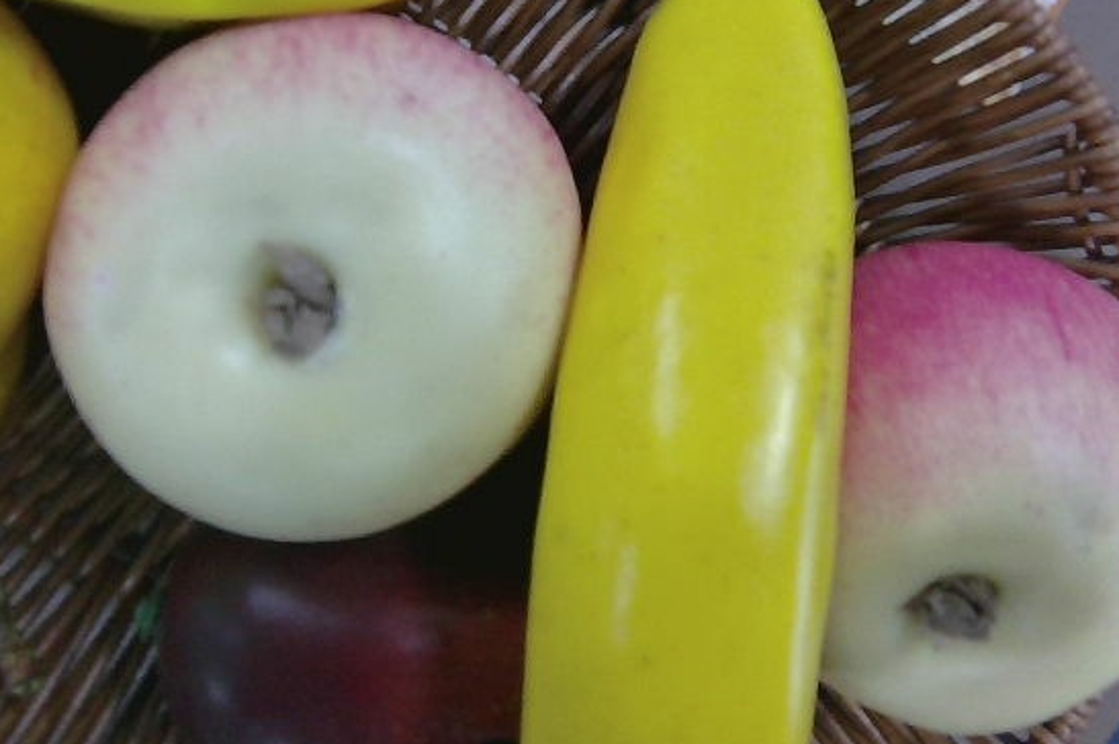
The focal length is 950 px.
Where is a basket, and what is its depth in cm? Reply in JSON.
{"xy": [987, 135], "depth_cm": 18.4}
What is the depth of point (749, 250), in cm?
12.2
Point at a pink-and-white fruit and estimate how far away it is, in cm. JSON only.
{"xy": [1023, 507], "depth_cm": 13.3}
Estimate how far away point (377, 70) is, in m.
0.121
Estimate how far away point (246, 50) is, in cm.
12.1
